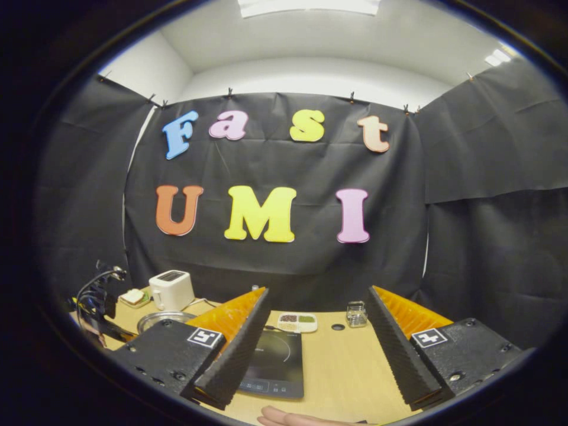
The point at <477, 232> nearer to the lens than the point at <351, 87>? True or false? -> True.
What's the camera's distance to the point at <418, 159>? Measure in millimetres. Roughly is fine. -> 875
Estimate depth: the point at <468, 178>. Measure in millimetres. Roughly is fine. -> 515
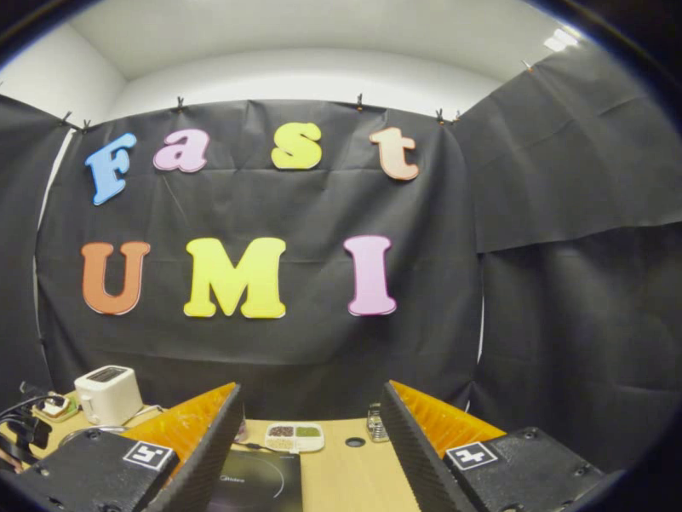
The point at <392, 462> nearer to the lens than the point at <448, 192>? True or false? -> True.
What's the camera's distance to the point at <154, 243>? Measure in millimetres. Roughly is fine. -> 830
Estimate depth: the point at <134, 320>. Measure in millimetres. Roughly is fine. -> 748
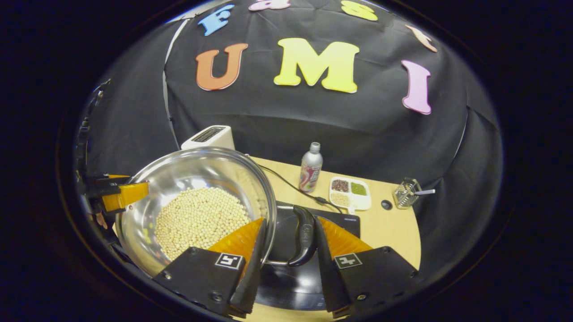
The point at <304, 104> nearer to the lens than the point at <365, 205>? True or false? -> False.
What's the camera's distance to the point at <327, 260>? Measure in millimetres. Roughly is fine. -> 70
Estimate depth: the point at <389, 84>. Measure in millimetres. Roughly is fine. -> 406
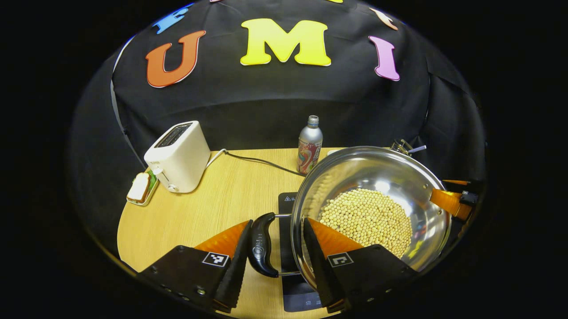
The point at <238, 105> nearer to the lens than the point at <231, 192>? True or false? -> False.
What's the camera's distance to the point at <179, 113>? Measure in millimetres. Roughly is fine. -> 447
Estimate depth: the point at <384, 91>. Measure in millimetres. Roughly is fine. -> 433
